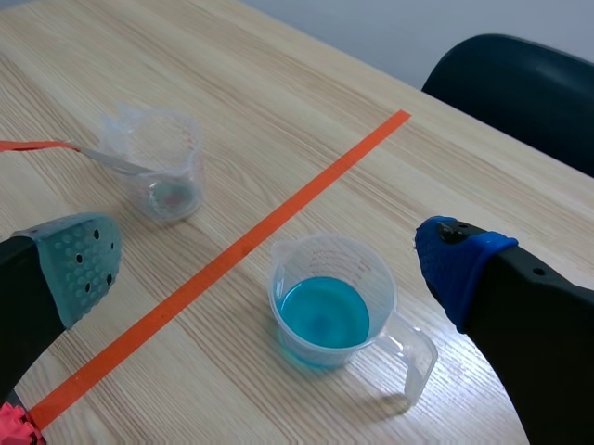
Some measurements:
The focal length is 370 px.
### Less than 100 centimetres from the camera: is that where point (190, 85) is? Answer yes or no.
Yes

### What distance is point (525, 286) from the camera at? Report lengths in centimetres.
7.3 centimetres from the camera.

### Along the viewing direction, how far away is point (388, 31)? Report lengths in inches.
The camera is 39.8 inches from point (388, 31).

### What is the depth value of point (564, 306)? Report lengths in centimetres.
About 6.4 centimetres from the camera.

